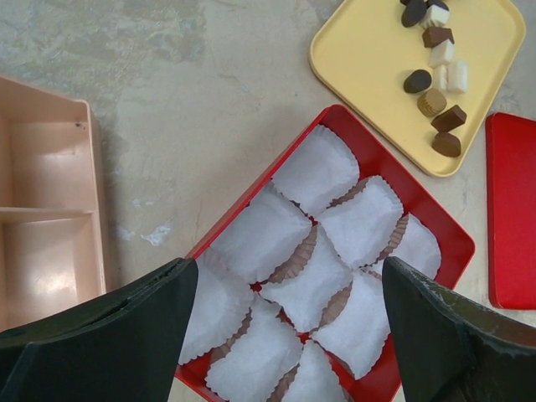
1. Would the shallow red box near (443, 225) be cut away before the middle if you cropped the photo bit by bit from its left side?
No
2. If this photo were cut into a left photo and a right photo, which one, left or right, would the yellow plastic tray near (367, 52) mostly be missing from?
Left
